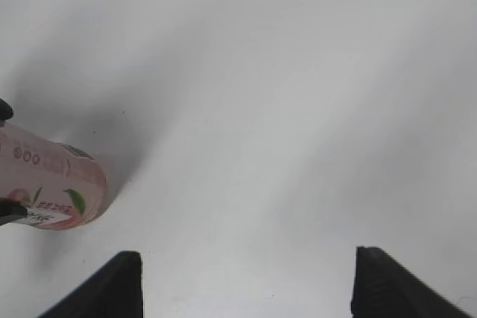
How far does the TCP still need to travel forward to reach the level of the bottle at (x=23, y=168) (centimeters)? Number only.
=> 12.5
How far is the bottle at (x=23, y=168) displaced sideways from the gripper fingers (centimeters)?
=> left 12.3
